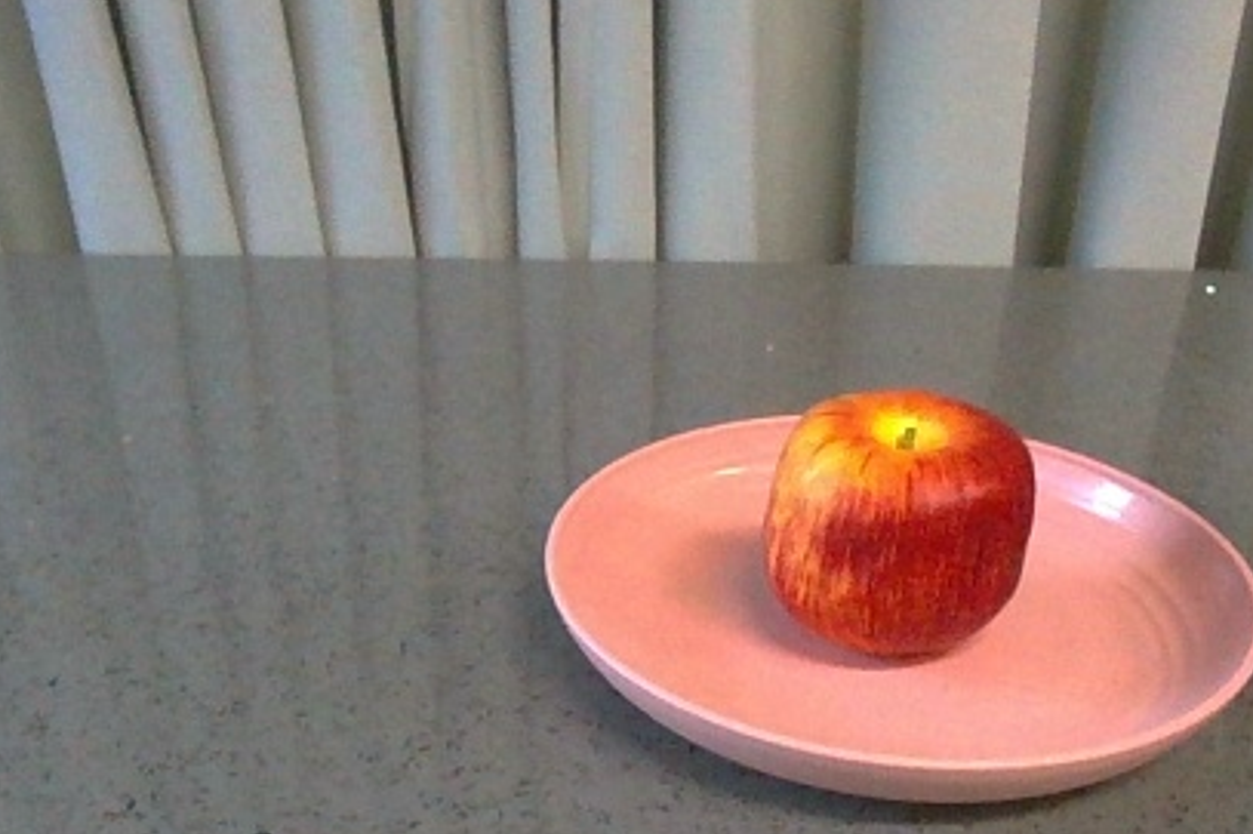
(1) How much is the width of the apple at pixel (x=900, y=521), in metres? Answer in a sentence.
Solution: To grasp the apple at pixel (x=900, y=521), the gripper must open about 0.066 m.
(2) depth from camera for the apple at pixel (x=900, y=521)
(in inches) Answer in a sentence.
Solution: The camera is separated from the apple at pixel (x=900, y=521) by 11.8 in.
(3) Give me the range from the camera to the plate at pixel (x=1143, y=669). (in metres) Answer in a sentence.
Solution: Looking through the camera, the plate at pixel (x=1143, y=669) is about 0.330 m away.
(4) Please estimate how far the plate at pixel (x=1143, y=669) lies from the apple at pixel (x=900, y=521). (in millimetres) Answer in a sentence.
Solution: Measured point to point, the plate at pixel (x=1143, y=669) and the apple at pixel (x=900, y=521) are 87 mm apart.
